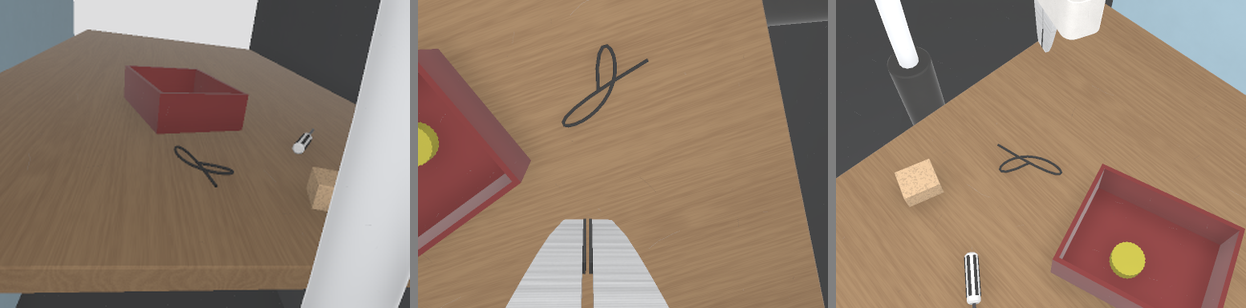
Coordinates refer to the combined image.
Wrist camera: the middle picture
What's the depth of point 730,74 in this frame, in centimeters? 42.9 centimeters.
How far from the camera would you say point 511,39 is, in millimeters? 384 millimeters.
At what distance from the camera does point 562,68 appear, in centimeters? 40.2 centimeters.
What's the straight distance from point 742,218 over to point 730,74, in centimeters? 19.9 centimeters.
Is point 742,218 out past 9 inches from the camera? Yes.
